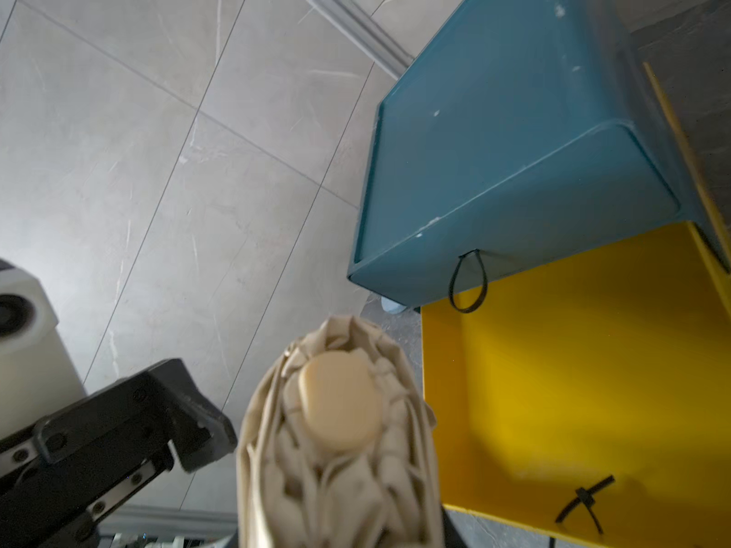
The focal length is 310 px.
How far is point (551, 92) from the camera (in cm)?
14.1
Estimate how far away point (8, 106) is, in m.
0.45
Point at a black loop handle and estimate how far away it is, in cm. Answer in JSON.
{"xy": [475, 252], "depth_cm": 19.2}
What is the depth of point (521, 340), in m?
0.27
